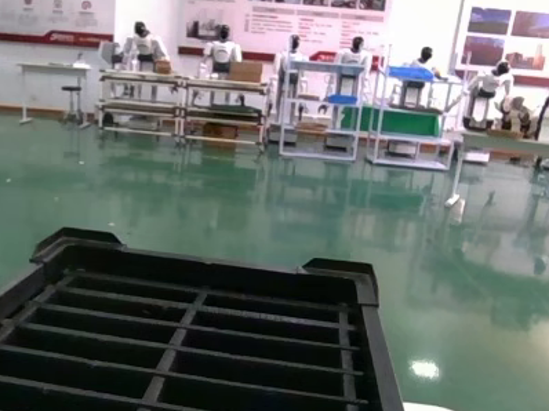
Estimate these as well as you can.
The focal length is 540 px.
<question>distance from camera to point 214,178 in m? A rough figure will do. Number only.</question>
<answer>4.8</answer>
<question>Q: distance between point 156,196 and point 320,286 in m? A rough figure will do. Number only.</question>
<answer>3.6</answer>
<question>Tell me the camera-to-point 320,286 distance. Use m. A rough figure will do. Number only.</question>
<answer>0.5</answer>
